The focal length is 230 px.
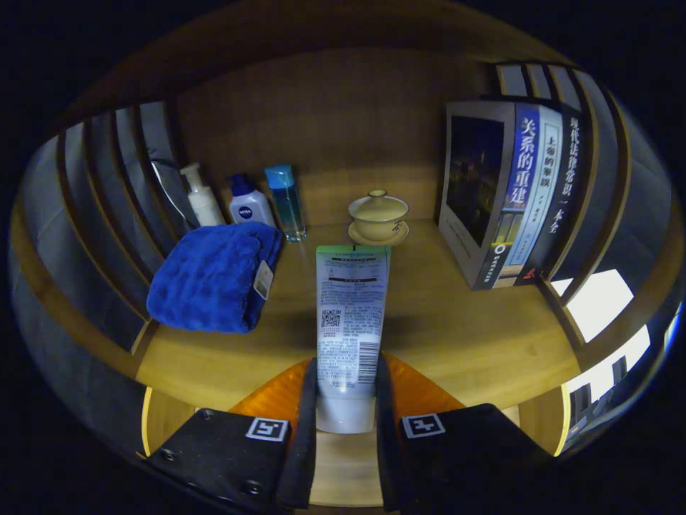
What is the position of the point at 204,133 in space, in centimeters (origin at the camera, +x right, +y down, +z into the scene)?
(-24.7, -25.4, 29.2)

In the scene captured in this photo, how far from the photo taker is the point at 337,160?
0.34m

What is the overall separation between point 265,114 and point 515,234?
0.39m

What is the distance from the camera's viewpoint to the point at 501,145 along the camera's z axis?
0.14 m

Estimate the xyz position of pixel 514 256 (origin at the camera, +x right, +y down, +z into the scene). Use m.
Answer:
(0.192, -0.002, 0.204)

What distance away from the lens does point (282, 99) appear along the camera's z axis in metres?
0.26

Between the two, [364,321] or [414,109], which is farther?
[414,109]

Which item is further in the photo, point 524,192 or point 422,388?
point 524,192

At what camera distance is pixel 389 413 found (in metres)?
0.07

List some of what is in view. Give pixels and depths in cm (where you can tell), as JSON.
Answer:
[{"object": "wooden countertop", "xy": [455, 337]}, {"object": "pump bottle", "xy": [201, 197], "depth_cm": 33.8}, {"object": "white tube", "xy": [348, 330], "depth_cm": 12.1}, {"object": "clear blue bottle", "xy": [286, 202]}, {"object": "saucer", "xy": [389, 242]}, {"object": "folded blue towel", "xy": [215, 279]}]

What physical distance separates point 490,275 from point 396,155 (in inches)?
9.74

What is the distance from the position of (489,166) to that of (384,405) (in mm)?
238

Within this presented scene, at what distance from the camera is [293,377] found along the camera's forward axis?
0.362 feet

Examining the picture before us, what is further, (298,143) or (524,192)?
(298,143)

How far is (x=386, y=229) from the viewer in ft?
1.04

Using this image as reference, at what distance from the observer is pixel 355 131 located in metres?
0.30

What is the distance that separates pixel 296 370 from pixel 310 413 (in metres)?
0.05

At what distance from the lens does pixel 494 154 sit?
6.31 inches
